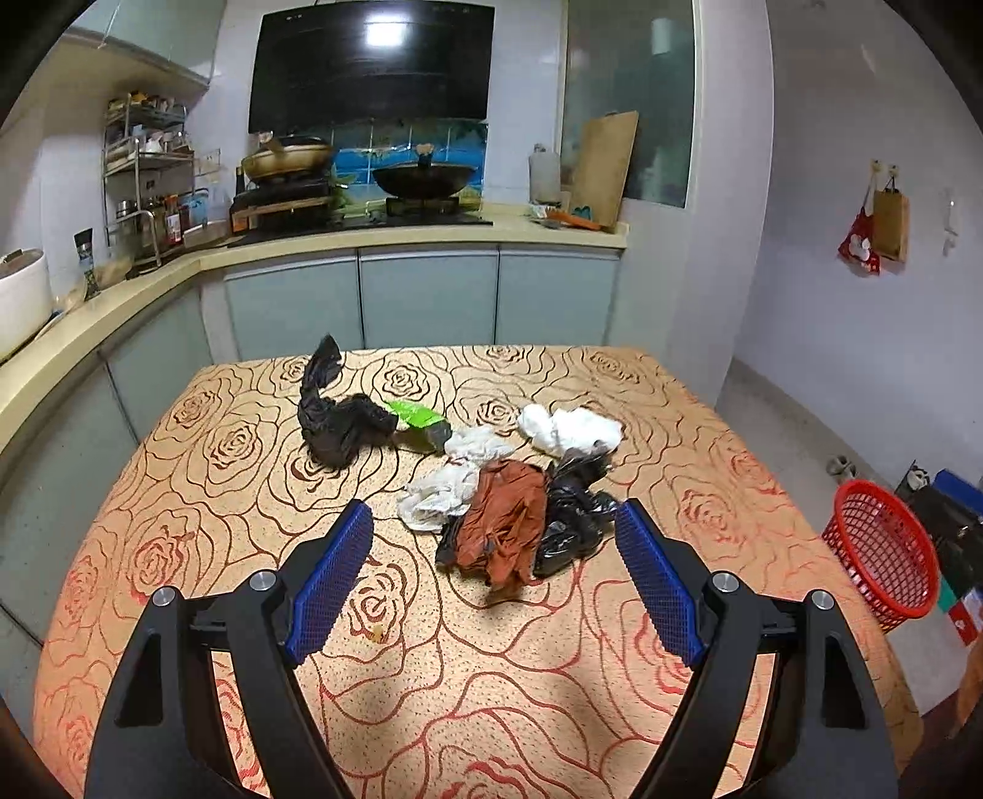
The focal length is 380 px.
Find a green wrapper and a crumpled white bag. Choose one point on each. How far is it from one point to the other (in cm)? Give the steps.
Green wrapper: pixel (418, 418), depth ≈ 29.5 cm
Crumpled white bag: pixel (569, 431), depth ≈ 29.9 cm
Gap across the image ≈ 12.0 cm
Depth gap = 29.9 - 29.5 = 0.4 cm
Total distance = √(gap across the image² + depth gap²) = √(12.0² + 0.4²) = 12.0 cm
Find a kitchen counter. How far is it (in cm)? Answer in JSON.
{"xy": [424, 237], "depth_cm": 85.6}
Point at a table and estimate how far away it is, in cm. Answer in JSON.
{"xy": [246, 554], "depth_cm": 20.7}
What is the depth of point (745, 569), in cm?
21.4
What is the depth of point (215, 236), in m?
0.87
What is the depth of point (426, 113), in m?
1.01
